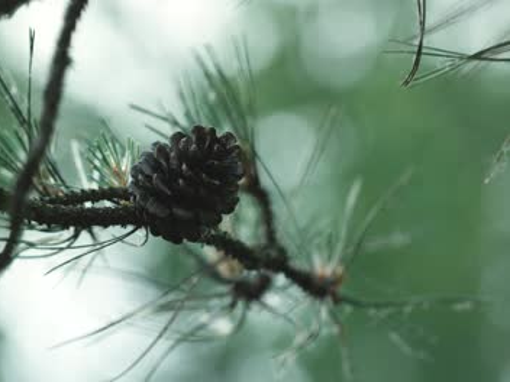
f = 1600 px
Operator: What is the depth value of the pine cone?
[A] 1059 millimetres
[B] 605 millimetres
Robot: [B] 605 millimetres
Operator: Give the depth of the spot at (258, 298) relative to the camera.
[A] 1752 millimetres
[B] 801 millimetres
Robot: [B] 801 millimetres
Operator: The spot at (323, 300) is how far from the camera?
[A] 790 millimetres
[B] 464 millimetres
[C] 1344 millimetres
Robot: [A] 790 millimetres
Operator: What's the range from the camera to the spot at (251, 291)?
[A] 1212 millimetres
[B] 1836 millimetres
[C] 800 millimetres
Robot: [C] 800 millimetres
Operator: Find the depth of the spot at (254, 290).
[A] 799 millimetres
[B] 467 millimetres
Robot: [A] 799 millimetres
